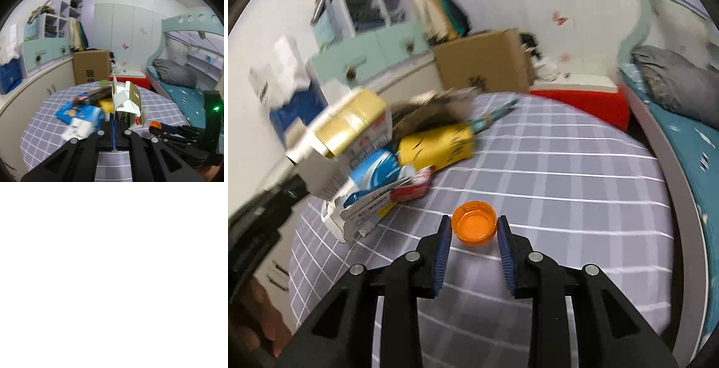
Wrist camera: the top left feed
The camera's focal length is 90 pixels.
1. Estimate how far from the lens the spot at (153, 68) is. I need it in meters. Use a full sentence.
The estimated depth of the spot at (153, 68) from the camera is 1.521 m.
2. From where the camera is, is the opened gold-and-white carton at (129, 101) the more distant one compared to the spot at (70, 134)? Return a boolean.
false
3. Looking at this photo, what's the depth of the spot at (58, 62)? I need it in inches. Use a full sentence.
The depth of the spot at (58, 62) is 29.8 in.
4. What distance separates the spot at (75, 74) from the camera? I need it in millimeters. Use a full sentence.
The spot at (75, 74) sits 1056 mm from the camera.
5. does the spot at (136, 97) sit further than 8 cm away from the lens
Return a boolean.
true
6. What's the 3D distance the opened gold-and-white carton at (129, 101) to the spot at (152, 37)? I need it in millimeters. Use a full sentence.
A string stretched from the opened gold-and-white carton at (129, 101) to the spot at (152, 37) would measure 1849 mm.
